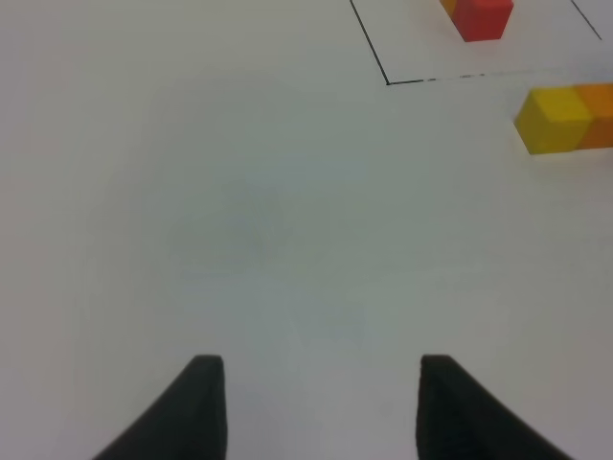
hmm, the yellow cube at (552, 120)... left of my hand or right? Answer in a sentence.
Relative to the end effector, the yellow cube at (552, 120) falls on the right.
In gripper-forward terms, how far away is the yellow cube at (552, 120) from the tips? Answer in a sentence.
Moving straight along its axis, the tool tip reaches the level of the yellow cube at (552, 120) after 15 inches.
